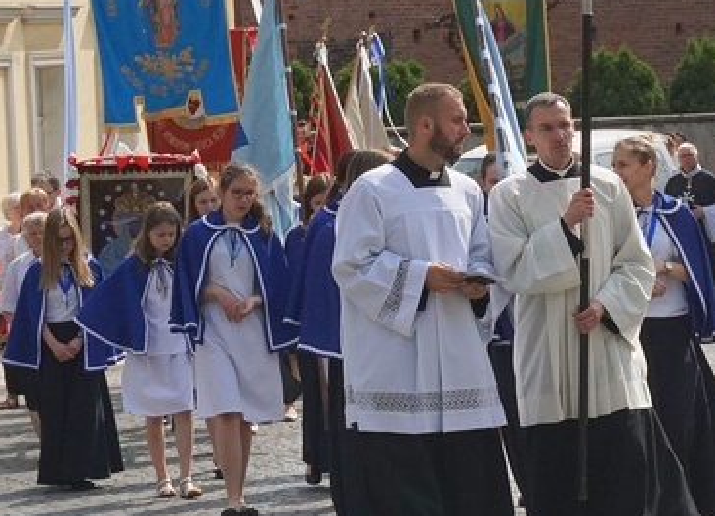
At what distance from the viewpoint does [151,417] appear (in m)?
15.4

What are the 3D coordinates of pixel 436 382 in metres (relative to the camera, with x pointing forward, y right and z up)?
(10.45, 0.29, -0.46)

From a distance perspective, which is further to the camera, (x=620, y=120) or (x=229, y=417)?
(x=620, y=120)

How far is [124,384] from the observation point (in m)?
15.3

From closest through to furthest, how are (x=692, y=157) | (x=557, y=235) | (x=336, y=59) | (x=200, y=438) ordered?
(x=557, y=235)
(x=200, y=438)
(x=692, y=157)
(x=336, y=59)

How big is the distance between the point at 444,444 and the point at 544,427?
1.27 ft

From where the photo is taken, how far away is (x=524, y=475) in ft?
37.2

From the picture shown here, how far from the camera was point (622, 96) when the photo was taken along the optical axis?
142 ft

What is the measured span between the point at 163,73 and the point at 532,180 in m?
12.3

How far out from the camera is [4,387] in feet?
75.1

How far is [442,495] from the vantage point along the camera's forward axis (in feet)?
34.3

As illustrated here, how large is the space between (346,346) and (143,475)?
622 cm

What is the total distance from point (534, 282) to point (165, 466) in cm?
545

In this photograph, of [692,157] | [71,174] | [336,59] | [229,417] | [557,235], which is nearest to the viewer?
[557,235]

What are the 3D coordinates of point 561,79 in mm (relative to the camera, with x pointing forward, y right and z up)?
(50556, 3658, 3205)

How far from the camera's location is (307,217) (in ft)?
49.9

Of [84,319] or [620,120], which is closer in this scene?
[84,319]

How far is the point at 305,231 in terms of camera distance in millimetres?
14071

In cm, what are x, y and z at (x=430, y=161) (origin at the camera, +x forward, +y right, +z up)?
(1058, 27, 36)

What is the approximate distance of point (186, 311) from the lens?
14347 mm

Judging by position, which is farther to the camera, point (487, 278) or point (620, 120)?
point (620, 120)

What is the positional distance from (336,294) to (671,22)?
43138mm

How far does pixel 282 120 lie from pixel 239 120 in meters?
1.09
